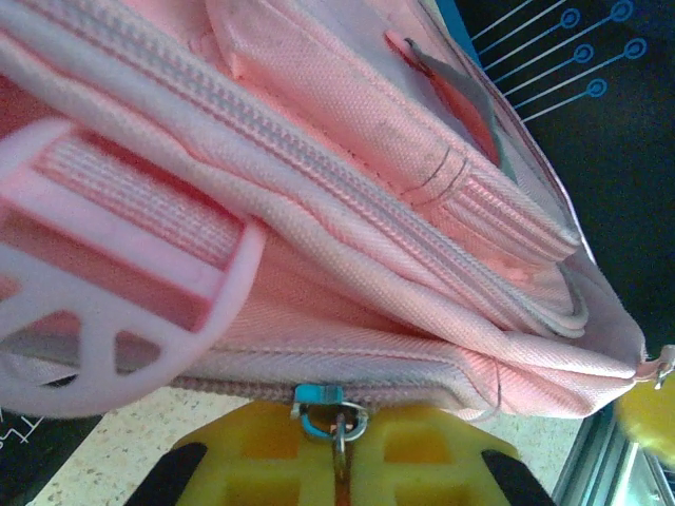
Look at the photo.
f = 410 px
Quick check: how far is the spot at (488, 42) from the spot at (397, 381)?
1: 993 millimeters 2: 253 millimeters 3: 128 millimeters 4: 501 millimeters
4
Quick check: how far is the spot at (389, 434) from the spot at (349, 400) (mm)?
9 millimeters
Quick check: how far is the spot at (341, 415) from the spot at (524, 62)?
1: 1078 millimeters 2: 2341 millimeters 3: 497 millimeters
3
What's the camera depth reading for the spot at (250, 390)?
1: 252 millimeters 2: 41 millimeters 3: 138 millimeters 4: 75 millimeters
4
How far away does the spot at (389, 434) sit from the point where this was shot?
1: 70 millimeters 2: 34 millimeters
1
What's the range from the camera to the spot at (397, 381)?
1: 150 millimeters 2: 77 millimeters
2
